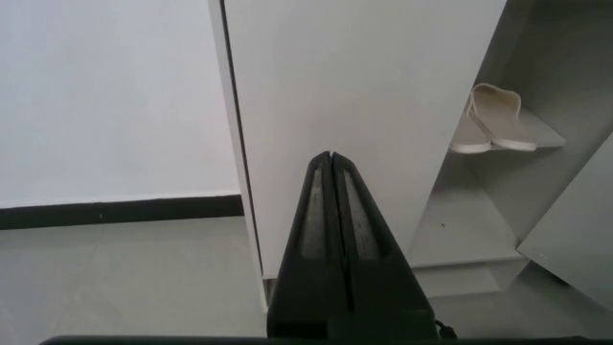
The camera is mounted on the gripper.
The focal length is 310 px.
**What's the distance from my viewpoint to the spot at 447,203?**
approximately 25.1 in

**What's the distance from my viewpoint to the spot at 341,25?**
approximately 9.6 in

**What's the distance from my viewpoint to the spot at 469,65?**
approximately 11.1 in

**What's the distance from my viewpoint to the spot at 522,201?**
approximately 22.3 in

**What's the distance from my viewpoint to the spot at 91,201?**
approximately 28.0 in

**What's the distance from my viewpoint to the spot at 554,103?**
approximately 19.4 in

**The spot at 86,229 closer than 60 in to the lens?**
yes

